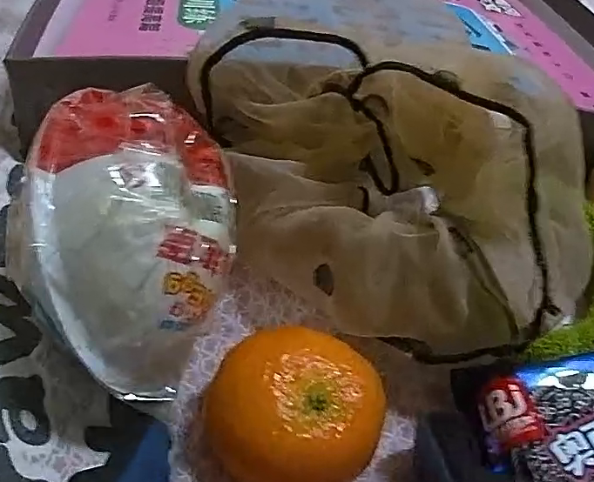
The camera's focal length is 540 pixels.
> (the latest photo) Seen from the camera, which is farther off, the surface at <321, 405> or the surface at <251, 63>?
the surface at <251, 63>
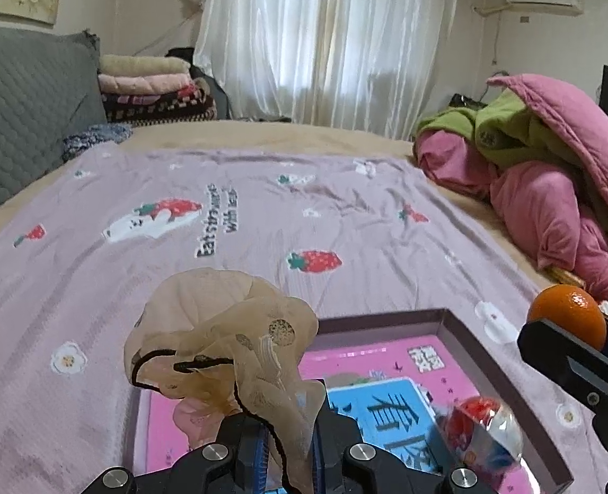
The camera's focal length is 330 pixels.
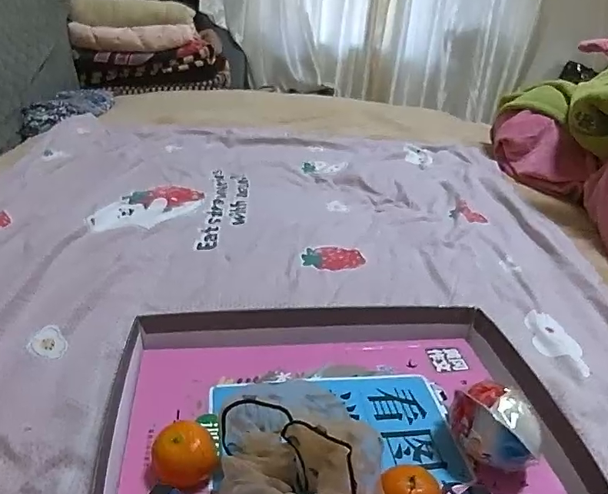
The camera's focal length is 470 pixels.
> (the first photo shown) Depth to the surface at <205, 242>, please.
roughly 10.7 cm
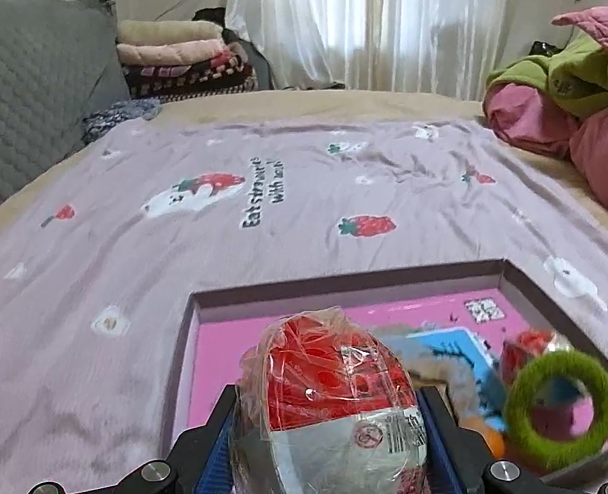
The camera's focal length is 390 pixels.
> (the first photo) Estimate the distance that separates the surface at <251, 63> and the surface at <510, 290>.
roughly 8.1 cm
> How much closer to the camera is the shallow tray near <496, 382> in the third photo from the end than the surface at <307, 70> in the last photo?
228.6 cm
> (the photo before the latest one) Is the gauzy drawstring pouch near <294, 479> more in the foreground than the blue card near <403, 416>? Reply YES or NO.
YES
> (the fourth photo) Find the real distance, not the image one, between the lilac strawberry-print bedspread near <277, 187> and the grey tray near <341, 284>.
roughly 28.3 cm
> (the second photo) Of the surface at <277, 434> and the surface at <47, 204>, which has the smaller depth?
the surface at <277, 434>
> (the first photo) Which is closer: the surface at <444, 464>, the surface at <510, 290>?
the surface at <444, 464>
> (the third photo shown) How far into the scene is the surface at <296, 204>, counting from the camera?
roughly 66.3 cm
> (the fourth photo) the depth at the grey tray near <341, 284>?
roughly 34.5 cm
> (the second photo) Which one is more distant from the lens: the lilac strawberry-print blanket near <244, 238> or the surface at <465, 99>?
the surface at <465, 99>
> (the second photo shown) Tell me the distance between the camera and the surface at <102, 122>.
roughly 135.4 cm
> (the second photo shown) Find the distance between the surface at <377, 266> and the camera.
roughly 44.4 cm
